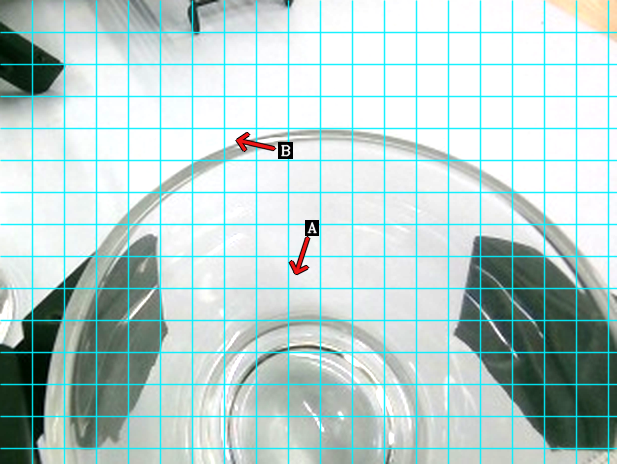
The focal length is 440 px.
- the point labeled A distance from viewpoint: 151 millimetres
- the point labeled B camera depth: 203 millimetres
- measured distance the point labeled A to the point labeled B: 83 millimetres
